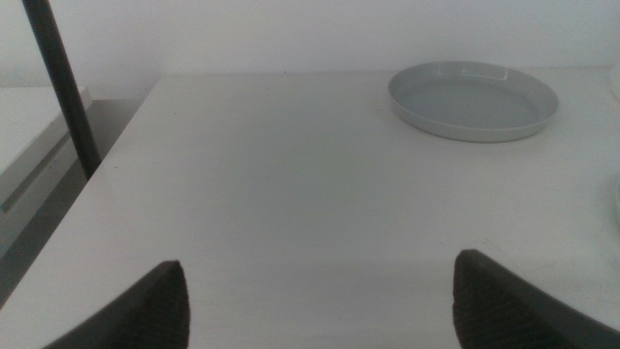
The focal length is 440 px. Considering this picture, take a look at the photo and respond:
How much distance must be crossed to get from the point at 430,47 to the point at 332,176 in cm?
29.8

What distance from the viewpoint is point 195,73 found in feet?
2.048

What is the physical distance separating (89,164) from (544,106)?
0.496 meters

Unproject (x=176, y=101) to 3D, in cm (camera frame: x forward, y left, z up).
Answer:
(56.4, 17.7, 9.7)

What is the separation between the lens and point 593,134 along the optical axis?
1.526 feet

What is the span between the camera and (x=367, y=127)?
0.493 meters

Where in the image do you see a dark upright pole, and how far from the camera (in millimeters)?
(59, 87), 393 millimeters

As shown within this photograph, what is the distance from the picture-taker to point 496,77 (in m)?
0.575

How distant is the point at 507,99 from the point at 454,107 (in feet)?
0.224

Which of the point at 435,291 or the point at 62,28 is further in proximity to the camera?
the point at 62,28

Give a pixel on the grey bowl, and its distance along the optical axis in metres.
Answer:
(473,99), 0.541 metres

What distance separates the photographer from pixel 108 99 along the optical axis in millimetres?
646

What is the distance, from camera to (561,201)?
1.219 ft

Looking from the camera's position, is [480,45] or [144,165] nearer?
[144,165]

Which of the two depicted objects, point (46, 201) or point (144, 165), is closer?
point (144, 165)

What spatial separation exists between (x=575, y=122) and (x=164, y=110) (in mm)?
479

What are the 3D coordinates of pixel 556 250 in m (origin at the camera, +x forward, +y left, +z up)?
(0.322, -0.177, -0.054)

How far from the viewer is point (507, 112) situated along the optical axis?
1.665ft

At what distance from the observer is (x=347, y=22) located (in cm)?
58.6
